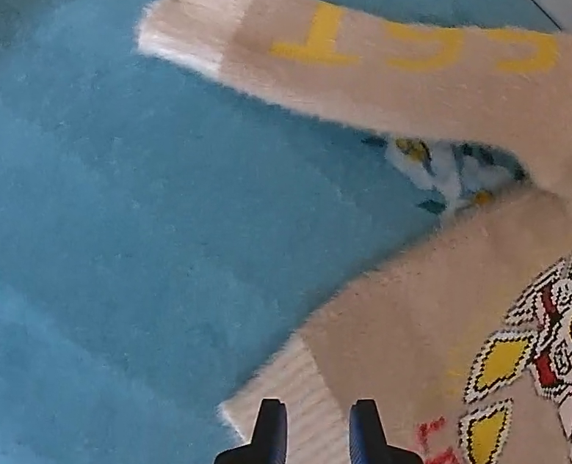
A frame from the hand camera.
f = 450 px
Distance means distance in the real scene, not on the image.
As the crow flies, the spot at 57,165 to the spot at 567,68 is 31.5 cm.
The z-distance from the camera to the spot at 524,420 is 25.1 cm.
From the look of it, the spot at 264,251 is 23.8 cm from the camera.
The actual distance between the spot at 264,251 and the spot at 221,113 is close to 8.0 cm.
